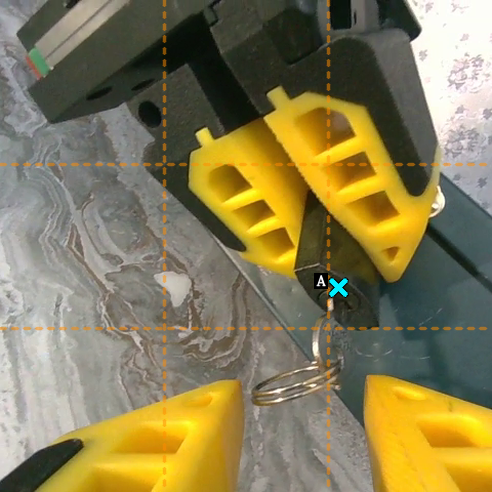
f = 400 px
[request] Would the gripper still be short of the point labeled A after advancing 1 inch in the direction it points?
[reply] nope
